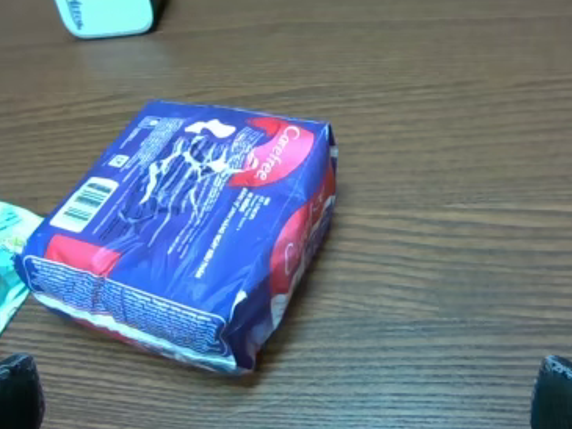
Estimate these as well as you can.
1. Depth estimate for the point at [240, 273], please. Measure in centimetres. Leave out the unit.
20.6
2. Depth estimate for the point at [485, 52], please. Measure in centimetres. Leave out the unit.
38.3
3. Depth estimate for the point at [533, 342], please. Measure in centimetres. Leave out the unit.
23.0
